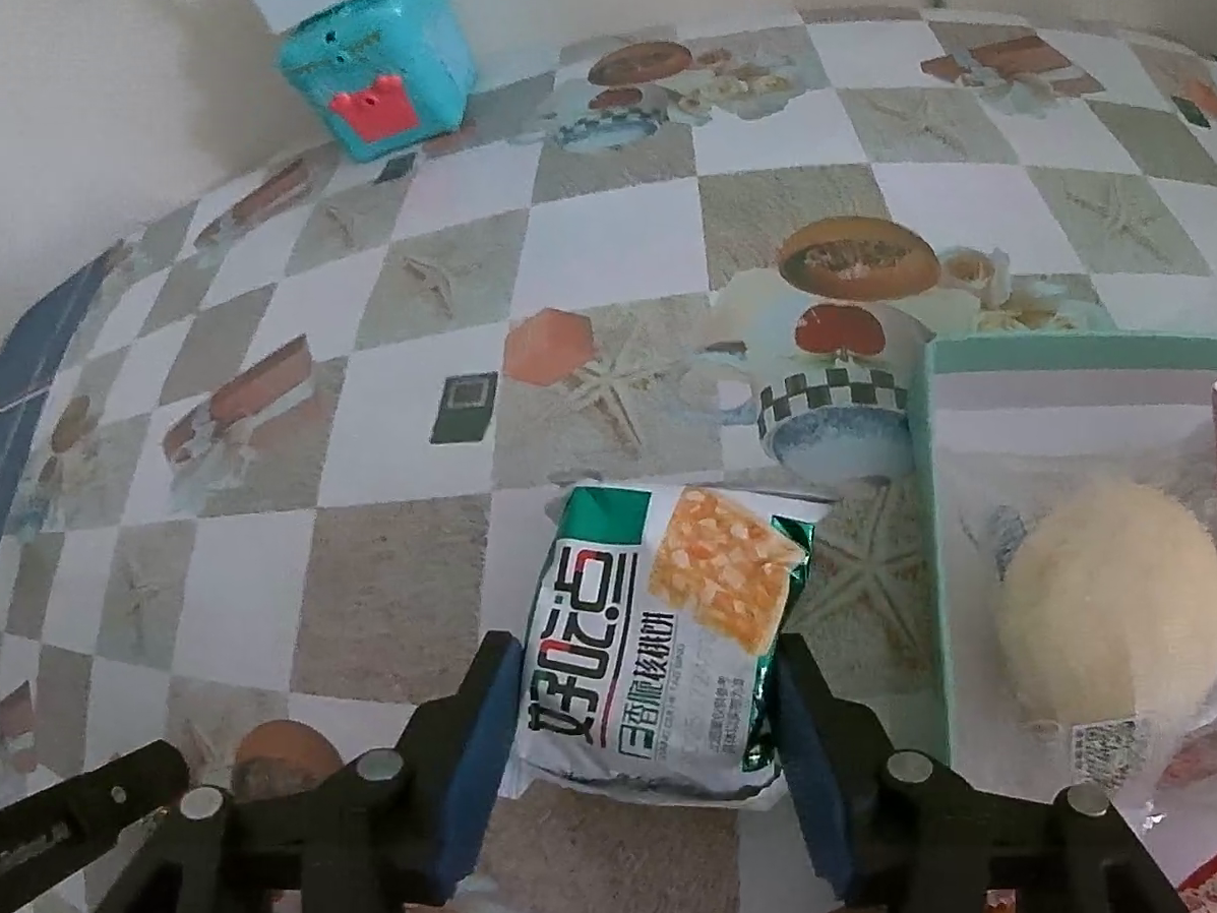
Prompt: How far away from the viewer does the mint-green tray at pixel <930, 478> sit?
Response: 12.3 cm

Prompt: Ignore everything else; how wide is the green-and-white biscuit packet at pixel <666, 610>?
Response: 4.8 cm

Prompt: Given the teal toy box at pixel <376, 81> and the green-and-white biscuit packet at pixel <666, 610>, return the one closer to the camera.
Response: The green-and-white biscuit packet

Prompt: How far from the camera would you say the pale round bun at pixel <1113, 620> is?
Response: 8.8 cm

